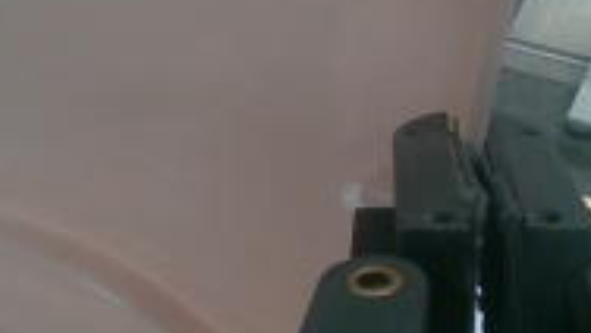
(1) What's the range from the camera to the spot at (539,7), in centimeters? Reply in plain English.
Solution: The depth of the spot at (539,7) is 182.6 cm.
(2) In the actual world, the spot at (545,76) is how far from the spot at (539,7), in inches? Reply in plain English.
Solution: The actual distance between the spot at (545,76) and the spot at (539,7) is close to 13.3 in.
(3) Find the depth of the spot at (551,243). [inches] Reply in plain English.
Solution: In camera coordinates, the spot at (551,243) has a depth of 2.9 in.
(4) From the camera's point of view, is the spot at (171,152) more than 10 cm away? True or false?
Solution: True.
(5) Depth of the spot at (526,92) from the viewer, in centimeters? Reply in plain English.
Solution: The z-distance from the camera to the spot at (526,92) is 155.4 cm.
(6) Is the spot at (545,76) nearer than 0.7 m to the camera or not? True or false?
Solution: False.
